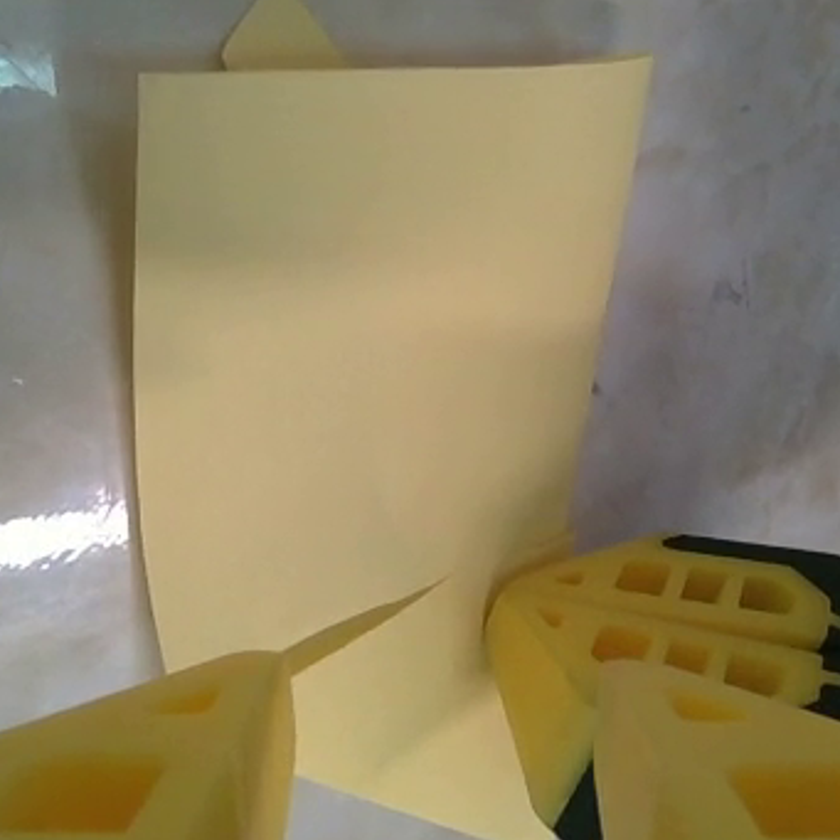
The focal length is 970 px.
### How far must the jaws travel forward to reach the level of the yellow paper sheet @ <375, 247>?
Looks like 7.0 centimetres.

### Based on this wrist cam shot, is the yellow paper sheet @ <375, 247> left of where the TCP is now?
Yes.

